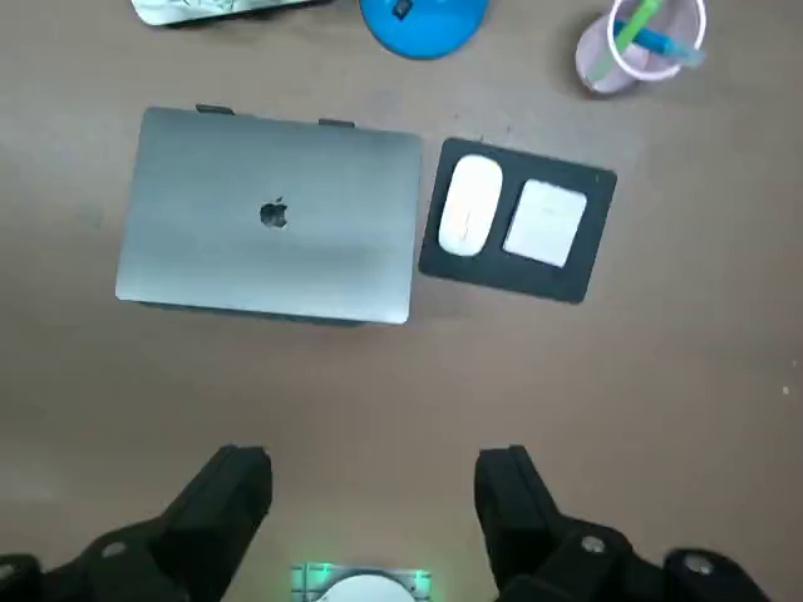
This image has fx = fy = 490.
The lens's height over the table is 58.5cm.
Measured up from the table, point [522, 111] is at 0.0cm.
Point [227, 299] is 9.4cm above the table.
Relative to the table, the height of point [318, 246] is 7.0cm.
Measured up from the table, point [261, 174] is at 4.7cm.
